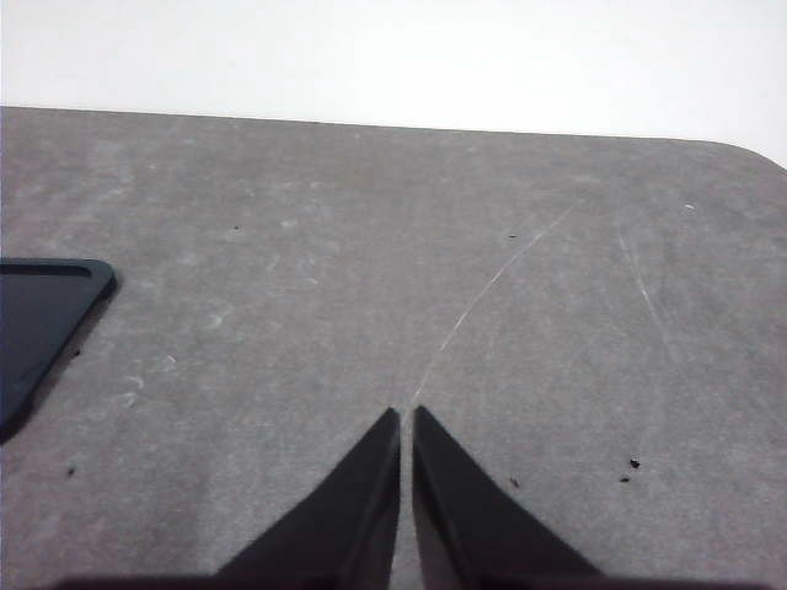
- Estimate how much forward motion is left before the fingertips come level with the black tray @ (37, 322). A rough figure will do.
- 189mm
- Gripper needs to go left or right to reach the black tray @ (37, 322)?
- left
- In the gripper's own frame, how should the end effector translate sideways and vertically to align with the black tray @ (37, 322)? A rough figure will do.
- 211mm left and 60mm down
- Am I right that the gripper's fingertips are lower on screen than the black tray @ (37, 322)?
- yes
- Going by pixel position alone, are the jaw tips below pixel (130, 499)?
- no
